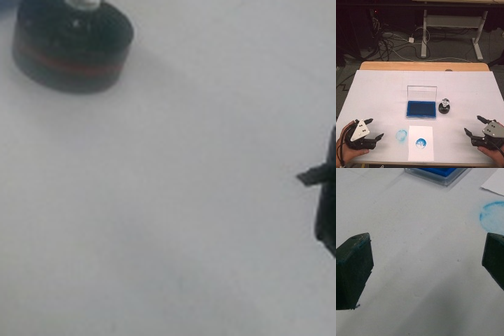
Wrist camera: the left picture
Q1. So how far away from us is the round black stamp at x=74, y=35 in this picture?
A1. 21.8 cm

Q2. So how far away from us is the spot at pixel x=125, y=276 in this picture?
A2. 17.7 cm

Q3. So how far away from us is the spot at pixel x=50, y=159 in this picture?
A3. 20.0 cm

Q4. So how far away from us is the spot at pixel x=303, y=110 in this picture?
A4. 28.1 cm

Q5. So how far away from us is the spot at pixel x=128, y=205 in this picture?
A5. 19.8 cm

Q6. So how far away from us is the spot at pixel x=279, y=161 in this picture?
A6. 24.5 cm

